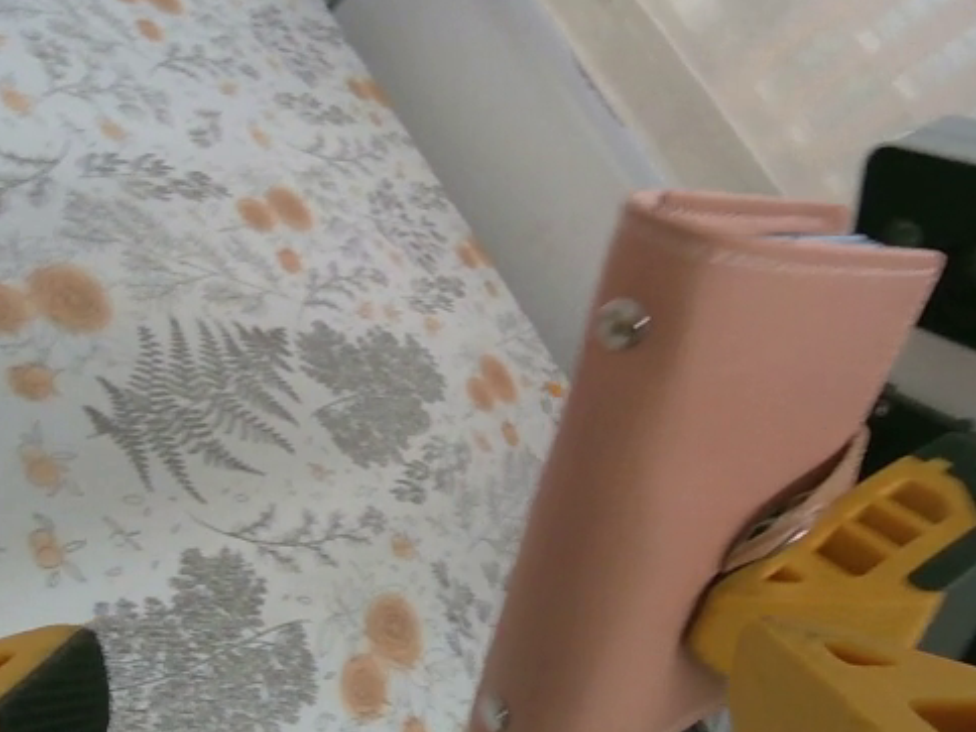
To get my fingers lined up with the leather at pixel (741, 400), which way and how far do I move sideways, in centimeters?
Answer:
Estimate: 4.9 centimeters right.
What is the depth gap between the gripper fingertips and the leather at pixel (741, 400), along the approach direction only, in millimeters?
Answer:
That'd be 36 millimeters.
